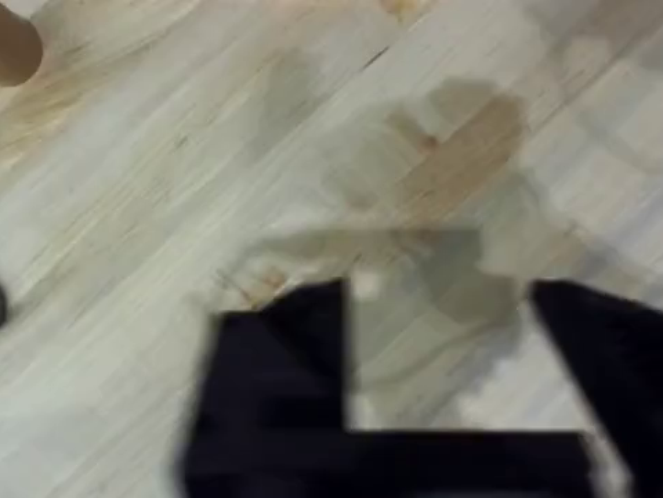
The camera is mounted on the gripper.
Q: distance between the surface at (141, 277) and the surface at (330, 158) in centimeters? Number only.
18.5

Find the distance between the surface at (206, 231) and the camera. I need it in centimeters. Number only.
41.4

The surface at (489, 194): less than 65 cm from camera? (Y/N)
Y

Please report the distance between the lens and the surface at (141, 277). I need it in centimeters. Number only.
41.4

Please determine how far apart the surface at (405, 379) and the surface at (433, 300) are. I need it in centimeters. Number only.
6.6

Checking: how far is the surface at (206, 231) from the surface at (489, 194) in centimeters? Number only.
23.3

